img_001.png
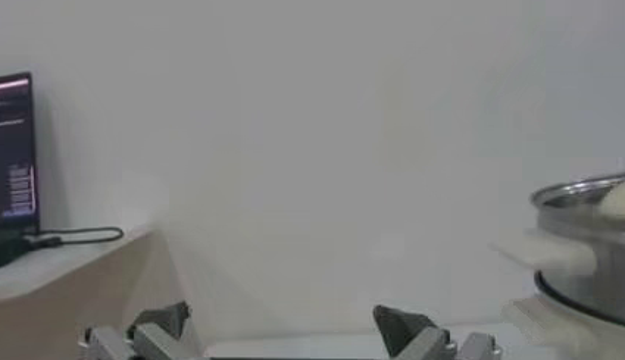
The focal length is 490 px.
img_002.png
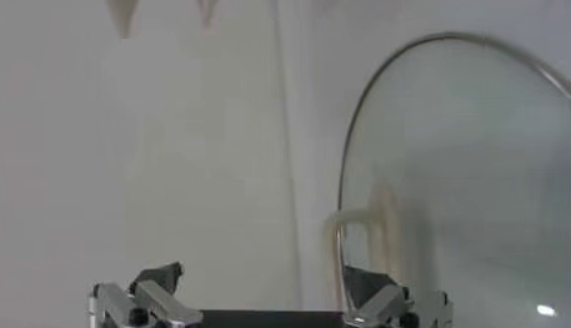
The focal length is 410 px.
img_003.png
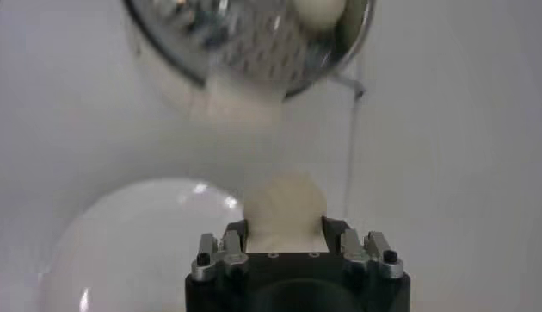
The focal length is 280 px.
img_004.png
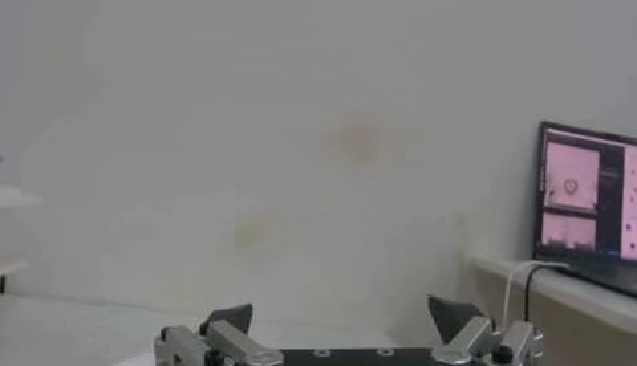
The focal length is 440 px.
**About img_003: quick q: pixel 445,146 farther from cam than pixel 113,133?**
yes

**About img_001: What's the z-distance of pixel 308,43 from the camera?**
72.7 centimeters

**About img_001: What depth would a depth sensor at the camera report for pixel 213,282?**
75.8 centimeters

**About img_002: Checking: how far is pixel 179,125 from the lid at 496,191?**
43.8 centimeters

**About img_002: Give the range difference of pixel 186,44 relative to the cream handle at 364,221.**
20.5 centimeters

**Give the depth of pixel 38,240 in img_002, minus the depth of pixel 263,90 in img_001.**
-20.7 centimeters

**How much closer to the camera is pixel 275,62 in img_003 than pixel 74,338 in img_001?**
41.5 centimeters

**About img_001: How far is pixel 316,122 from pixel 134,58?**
30.9 centimeters

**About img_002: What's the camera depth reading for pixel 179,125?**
56.7 centimeters

